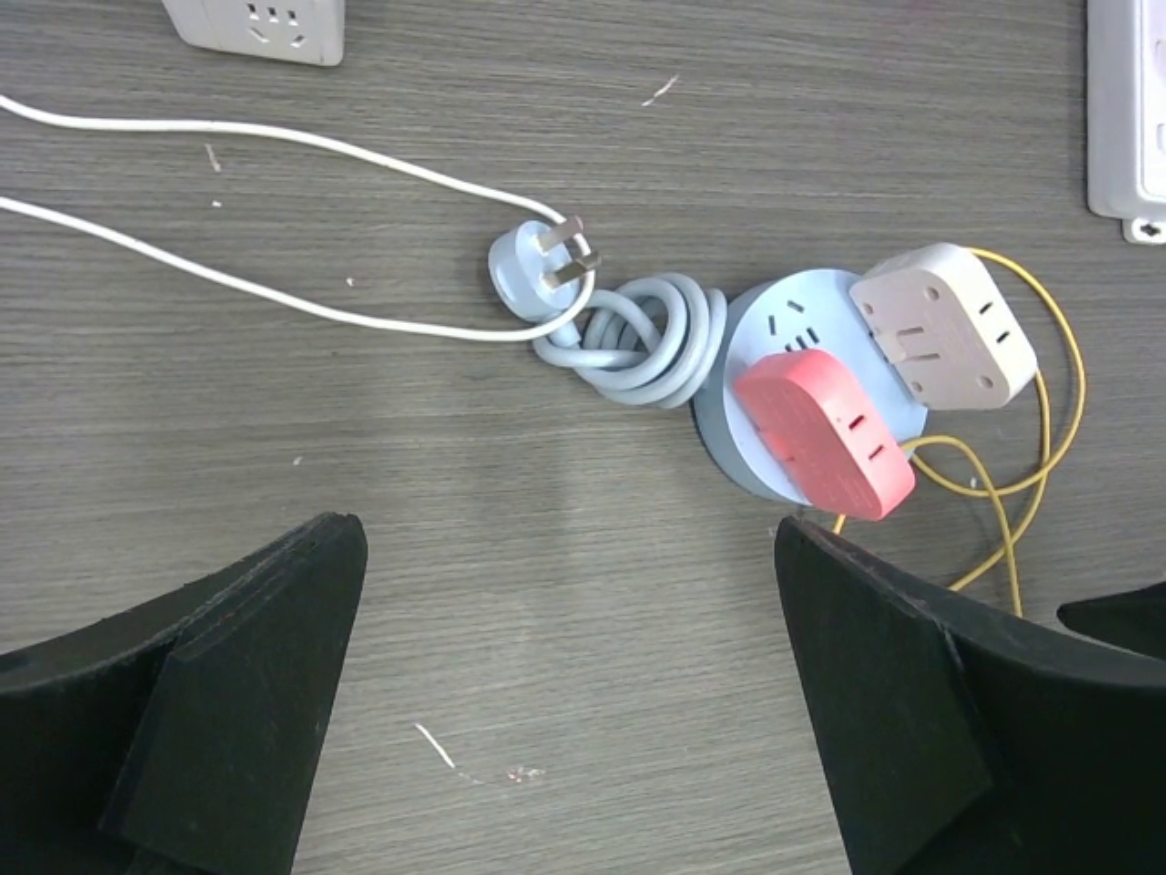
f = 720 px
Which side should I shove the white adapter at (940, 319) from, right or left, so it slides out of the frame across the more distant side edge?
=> Right.
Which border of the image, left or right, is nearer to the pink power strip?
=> Right.
